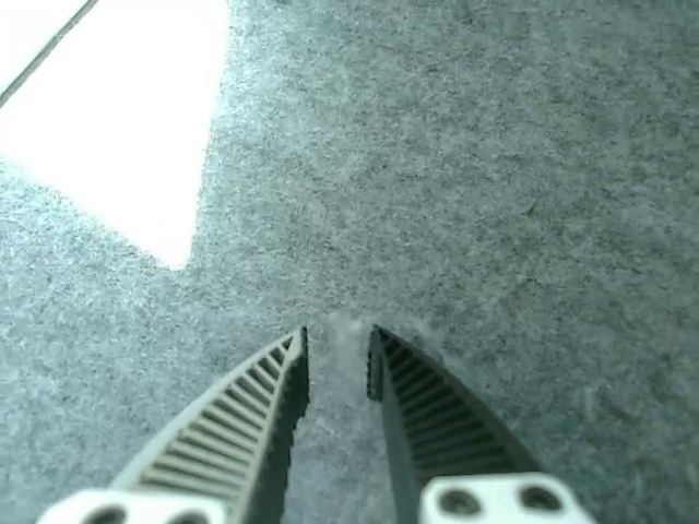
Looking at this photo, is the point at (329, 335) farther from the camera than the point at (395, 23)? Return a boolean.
False
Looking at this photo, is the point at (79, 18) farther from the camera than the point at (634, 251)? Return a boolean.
True
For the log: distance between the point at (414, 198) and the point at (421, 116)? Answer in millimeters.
42
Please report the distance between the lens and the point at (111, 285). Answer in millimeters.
198
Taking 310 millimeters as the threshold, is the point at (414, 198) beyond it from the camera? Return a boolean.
False
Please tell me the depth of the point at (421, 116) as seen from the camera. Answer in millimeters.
224
